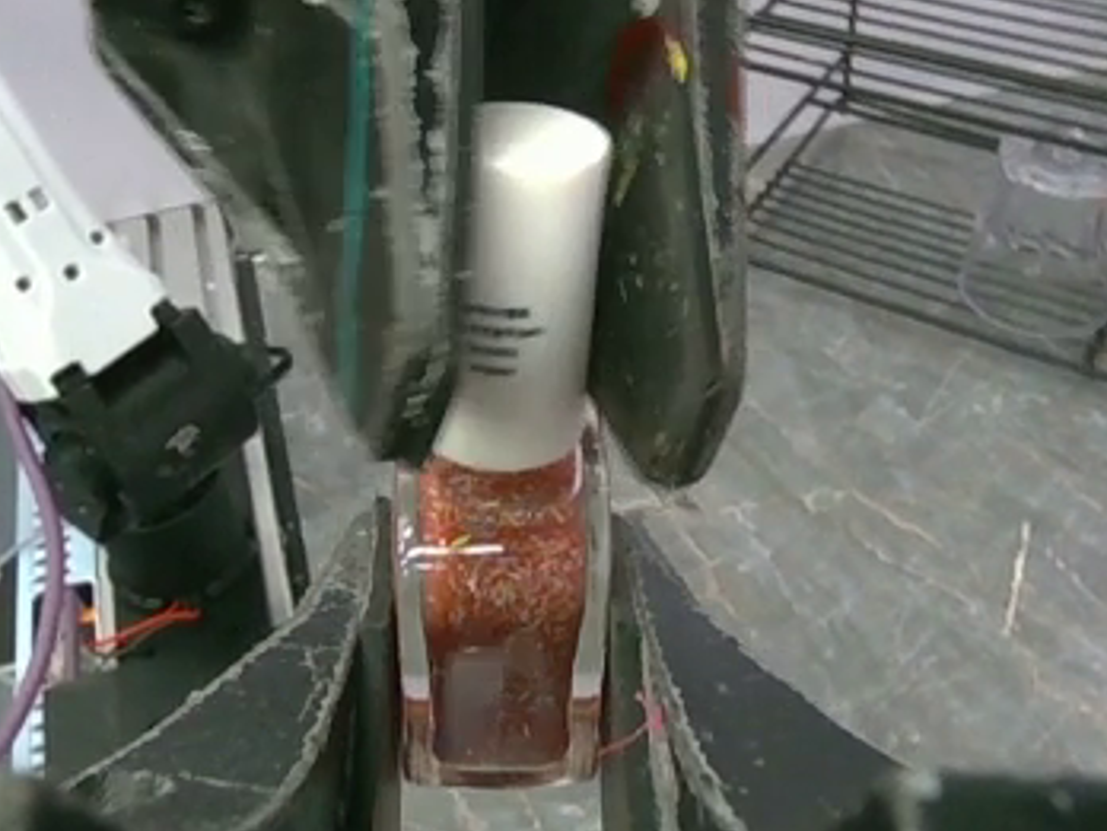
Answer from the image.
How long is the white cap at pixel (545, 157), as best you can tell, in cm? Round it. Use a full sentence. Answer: The estimate for the length of the white cap at pixel (545, 157) is 3 cm.
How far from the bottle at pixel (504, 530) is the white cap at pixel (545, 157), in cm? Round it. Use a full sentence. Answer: Going straight from the white cap at pixel (545, 157) to the bottle at pixel (504, 530) covers 3 cm.
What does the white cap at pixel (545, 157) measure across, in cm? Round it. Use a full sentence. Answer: To grasp the white cap at pixel (545, 157), the gripper must open about 1 cm.
